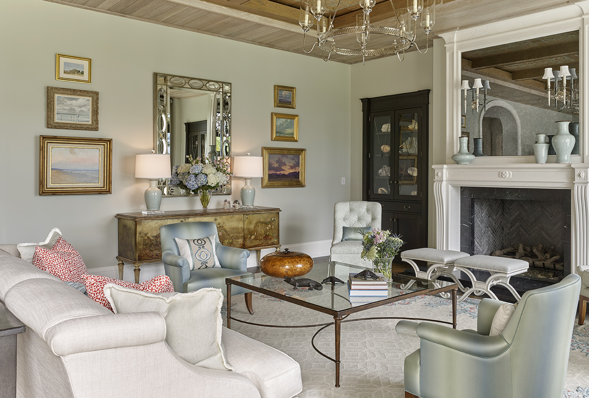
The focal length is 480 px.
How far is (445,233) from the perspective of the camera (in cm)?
566

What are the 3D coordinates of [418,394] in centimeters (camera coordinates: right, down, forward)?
(57, 90, 222)

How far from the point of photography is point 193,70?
18.6 feet

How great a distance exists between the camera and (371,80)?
23.0 ft

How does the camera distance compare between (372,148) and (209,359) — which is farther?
(372,148)

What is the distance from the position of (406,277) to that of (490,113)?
104 inches

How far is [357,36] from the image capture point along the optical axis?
319 centimetres

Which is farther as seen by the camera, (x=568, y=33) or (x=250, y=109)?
(x=250, y=109)

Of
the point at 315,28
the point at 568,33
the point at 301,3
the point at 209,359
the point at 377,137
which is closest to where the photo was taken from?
the point at 209,359

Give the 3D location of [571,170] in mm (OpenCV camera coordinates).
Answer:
(2617, -268, 4574)

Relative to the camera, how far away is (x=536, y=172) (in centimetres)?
482

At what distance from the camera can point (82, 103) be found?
4836 mm

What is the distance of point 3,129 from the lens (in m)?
4.46

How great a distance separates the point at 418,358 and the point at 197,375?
1072mm

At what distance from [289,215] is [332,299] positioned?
378cm

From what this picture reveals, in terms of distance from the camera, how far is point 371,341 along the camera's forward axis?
138 inches

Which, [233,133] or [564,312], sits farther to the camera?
[233,133]

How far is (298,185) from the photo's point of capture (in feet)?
22.1

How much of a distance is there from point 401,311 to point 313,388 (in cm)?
180

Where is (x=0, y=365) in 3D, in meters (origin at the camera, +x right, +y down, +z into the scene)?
(-0.99, 0.56, 1.63)

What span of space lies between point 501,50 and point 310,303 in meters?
3.88

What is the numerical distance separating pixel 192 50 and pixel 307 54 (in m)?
1.80

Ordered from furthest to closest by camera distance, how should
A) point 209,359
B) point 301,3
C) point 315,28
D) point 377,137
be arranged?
1. point 377,137
2. point 315,28
3. point 301,3
4. point 209,359
